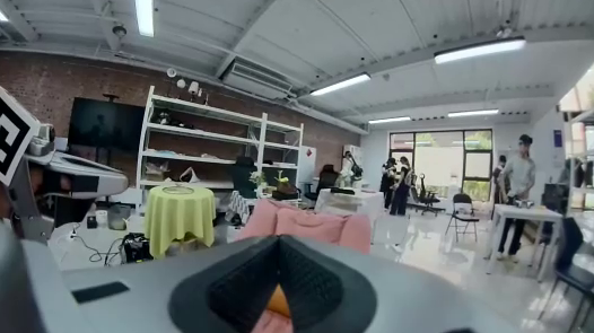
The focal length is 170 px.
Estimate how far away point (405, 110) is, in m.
3.722
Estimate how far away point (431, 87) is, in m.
2.790
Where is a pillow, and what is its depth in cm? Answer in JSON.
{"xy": [300, 224], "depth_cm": 87.4}
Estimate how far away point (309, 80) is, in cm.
349.8
